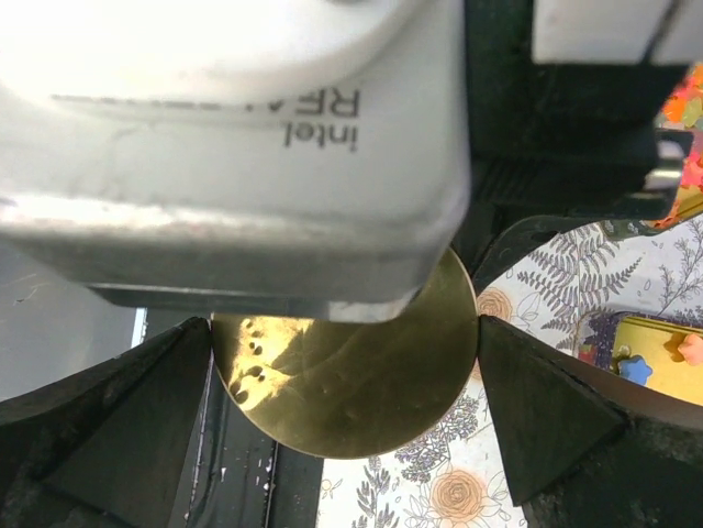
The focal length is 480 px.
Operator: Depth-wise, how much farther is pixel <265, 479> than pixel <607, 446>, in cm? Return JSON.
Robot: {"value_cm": 30.2}
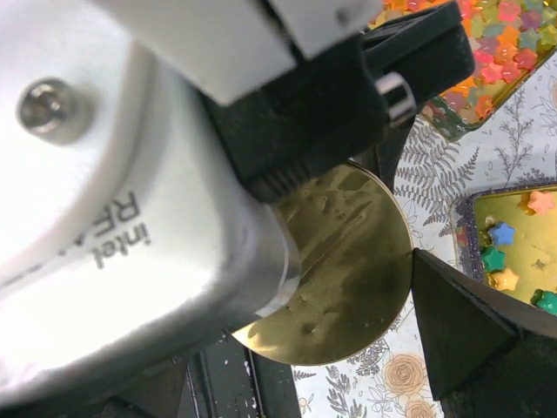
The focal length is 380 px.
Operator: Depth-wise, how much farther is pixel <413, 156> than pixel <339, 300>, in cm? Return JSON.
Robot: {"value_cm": 22.8}
